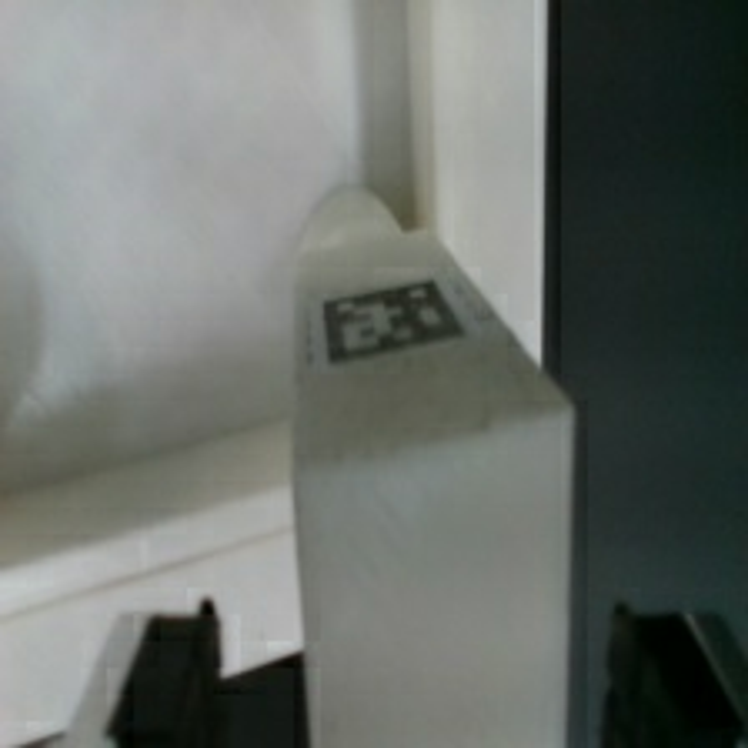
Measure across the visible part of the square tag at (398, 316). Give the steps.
Actual size ≈ 2.1 cm
Endpoints: (324, 333), (449, 306)
Size in pixels = √((449 - 324)² + (333 - 306)²) = 128 px
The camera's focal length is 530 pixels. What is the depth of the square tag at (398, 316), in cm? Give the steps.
Depth = focal length · actual size / size in pixels = 530 · 2.1 / 128 = 8.7 cm
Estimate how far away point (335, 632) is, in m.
0.062
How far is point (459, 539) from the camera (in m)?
0.063
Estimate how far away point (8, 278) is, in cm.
13.5
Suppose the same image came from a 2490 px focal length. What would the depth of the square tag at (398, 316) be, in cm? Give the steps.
Depth = focal length · actual size / size in pixels = 2490 · 2.1 / 128 = 40.9 cm
